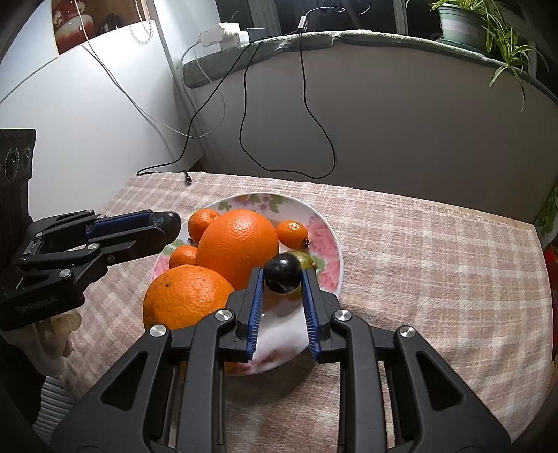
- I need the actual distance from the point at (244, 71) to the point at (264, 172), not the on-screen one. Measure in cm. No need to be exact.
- About 31 cm.
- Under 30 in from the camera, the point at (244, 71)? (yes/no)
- yes
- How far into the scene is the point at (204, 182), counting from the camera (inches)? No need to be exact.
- It's roughly 13 in from the lens.
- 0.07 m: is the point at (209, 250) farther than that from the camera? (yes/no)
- yes
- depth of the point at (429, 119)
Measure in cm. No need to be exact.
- The depth is 34 cm.
